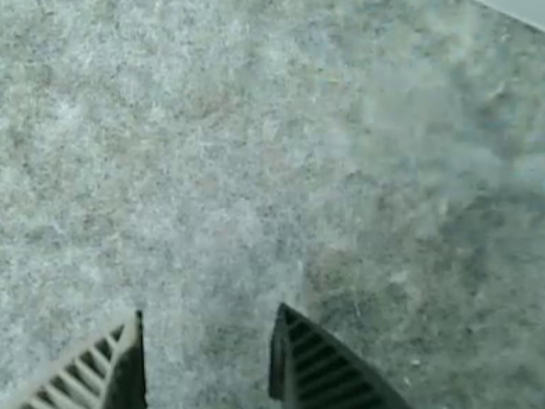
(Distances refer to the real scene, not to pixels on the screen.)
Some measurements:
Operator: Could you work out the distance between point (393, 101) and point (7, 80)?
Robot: 0.11 m.
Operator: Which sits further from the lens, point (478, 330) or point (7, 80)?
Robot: Point (7, 80).
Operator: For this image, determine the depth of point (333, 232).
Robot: 0.16 m.
